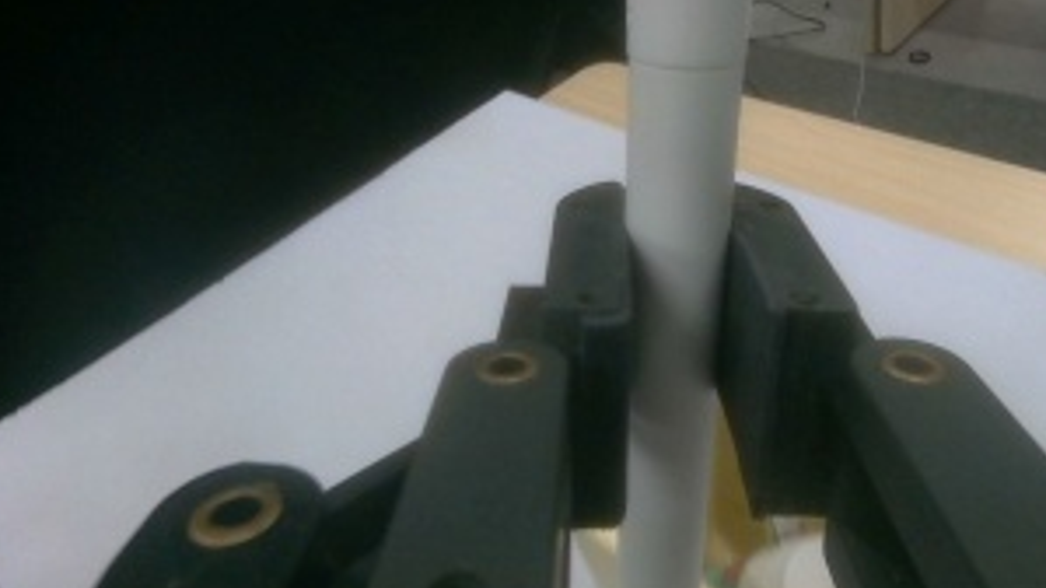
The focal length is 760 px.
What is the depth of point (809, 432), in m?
0.08
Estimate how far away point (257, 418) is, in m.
0.38
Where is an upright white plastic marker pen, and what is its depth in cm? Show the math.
Pixel: (687, 124)
Edges: (628, 189), (733, 195)
Apparent size = sqrt((733 - 628)^2 + (195 - 189)^2) = 105 px
Physical size ≈ 1.2 cm
Depth = focal length * physical size / apparent size = 760 * 1.2 / 105 = 8.7 cm
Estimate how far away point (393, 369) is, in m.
0.38
